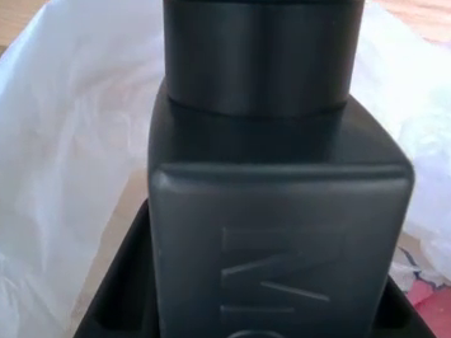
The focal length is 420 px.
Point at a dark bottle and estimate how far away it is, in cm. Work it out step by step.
Location: (281, 170)
Edges: (150, 196), (409, 196)
Apparent size = 409 − 150 = 259 px
Physical size ≈ 3.5 cm
Depth = focal length × physical size / apparent size = 420 × 3.5 / 259 = 5.7 cm
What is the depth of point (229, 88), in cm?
6.3
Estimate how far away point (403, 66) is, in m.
0.189
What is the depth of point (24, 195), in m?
0.097
